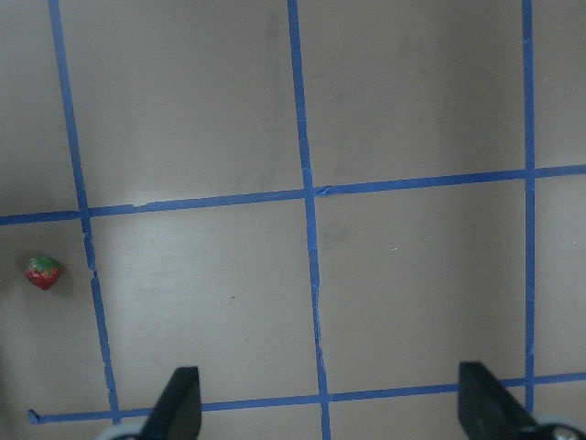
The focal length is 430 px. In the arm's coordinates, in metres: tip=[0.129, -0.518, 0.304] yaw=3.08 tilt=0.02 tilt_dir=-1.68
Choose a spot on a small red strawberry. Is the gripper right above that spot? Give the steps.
Small red strawberry: pixel (43, 270)
Where the gripper would land: (308, 251)
Gap right in the image ≈ -0.277 m
Gap up in the image ≈ -0.010 m
Image right, in the arm's axes = (cos(yaw), sin(yaw)) = (cos(3.08), sin(3.08)) = (-0.998, 0.062)
Image up, in the arm's axes = (-sin(yaw), cos(yaw)) = (-0.062, -0.998)
Move = gap right * image right + gap up * image up = -0.277 * (-0.998, 0.062) + (-0.010) * (-0.062, -0.998) = (0.277, -0.007) m
New position = tip + move = (0.129, -0.518) + (0.277, -0.007) = (0.406, -0.525) m
Length of the move = sqrt(0.277^2 + (-0.007)^2) = 0.277 m
Lined up (within 0.02 m)? 0.277 >= 0.02, so no
